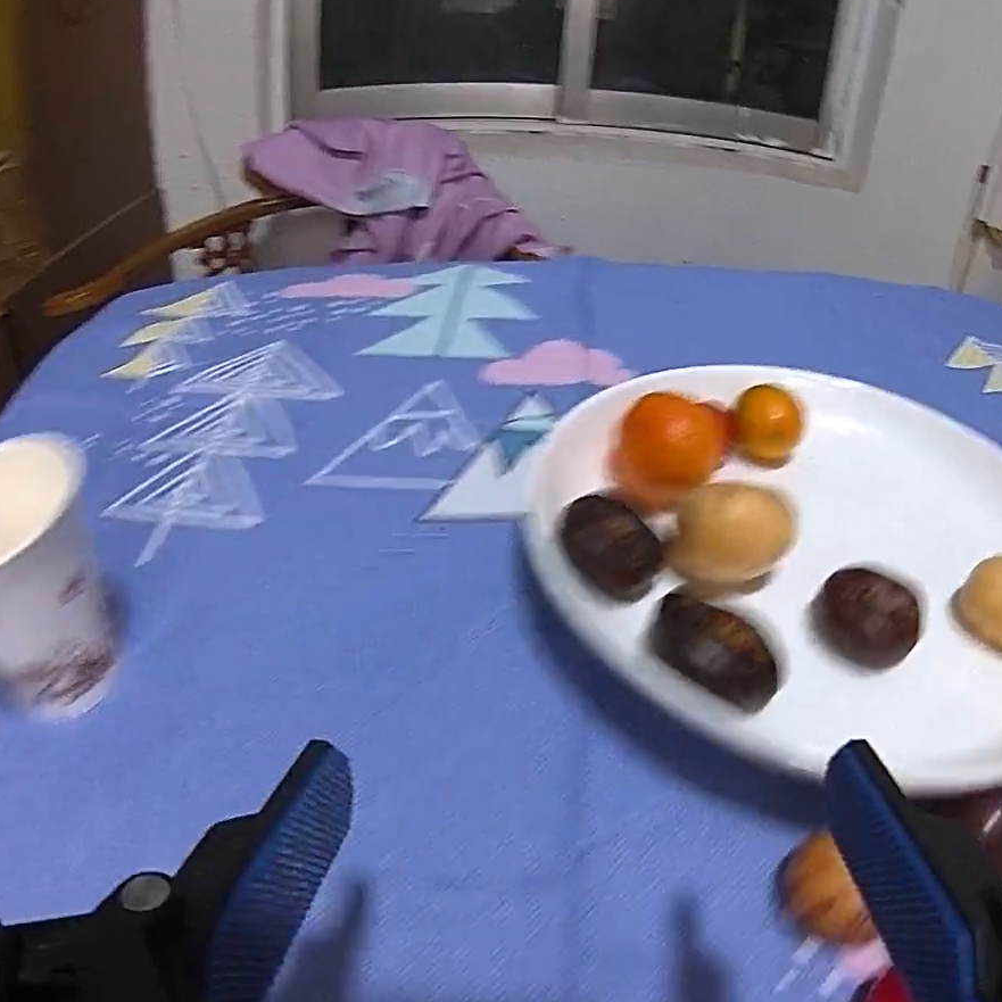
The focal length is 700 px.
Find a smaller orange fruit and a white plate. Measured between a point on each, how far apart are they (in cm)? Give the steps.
Smaller orange fruit: at (770, 422), depth ≈ 31.7 cm
White plate: at (891, 483), depth ≈ 33.5 cm
Offset across the image ≈ 7.5 cm
Depth offset = 33.5 - 31.7 = 1.8 cm
Total distance = √(offset across the image² + depth offset²) = √(7.5² + 1.8²) = 7.7 cm
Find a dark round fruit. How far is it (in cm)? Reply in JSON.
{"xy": [866, 612], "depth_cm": 23.3}
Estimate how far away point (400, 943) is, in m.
0.171
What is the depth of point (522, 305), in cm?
44.4
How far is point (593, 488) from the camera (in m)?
0.295
